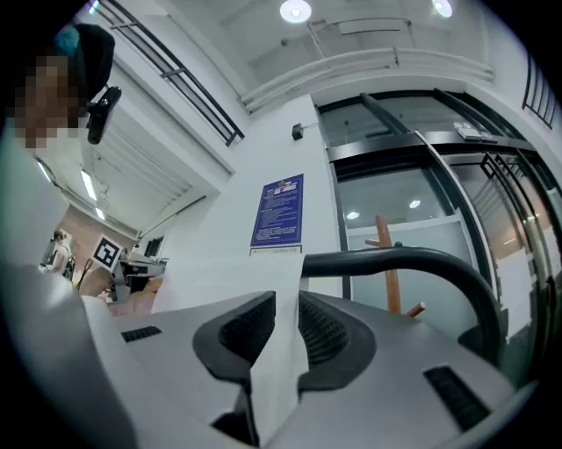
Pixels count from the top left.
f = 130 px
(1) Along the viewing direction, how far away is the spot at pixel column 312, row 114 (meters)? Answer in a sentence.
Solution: Along the camera's viewing axis, the spot at pixel column 312, row 114 is 1.23 m out.
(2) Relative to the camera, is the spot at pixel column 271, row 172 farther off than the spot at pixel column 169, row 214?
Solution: no
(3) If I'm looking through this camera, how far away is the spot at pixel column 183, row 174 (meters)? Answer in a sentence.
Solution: Relative to the camera, the spot at pixel column 183, row 174 sits at a depth of 1.06 m.
